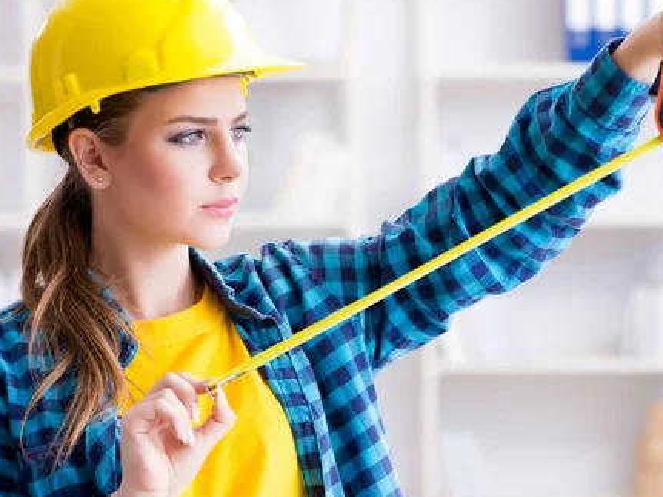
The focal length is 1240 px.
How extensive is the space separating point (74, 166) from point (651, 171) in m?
2.67

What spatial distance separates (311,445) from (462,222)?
0.97 ft

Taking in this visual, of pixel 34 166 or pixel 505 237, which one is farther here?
pixel 34 166

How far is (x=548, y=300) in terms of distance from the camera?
3.80 meters

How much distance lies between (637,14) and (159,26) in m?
2.38

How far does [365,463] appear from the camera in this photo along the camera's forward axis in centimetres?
140

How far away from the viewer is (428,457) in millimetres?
3549

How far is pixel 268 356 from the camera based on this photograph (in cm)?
120

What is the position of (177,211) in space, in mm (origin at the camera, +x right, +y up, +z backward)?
(-165, 40, -1344)

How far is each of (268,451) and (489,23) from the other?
2.69 m

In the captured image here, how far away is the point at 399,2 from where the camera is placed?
12.5 feet

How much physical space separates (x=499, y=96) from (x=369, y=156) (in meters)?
0.44

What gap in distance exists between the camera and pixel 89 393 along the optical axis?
51.8 inches

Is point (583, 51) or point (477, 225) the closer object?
point (477, 225)

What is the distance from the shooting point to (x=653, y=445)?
3.57 m

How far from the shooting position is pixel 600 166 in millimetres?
1210

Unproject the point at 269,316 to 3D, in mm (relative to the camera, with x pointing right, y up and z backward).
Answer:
(-70, -77, -1412)

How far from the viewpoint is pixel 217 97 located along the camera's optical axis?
1.36 m

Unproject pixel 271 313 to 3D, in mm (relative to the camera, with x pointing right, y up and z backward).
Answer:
(-68, -74, -1421)

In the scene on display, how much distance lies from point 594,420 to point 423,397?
60cm

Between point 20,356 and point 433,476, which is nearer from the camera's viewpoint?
point 20,356
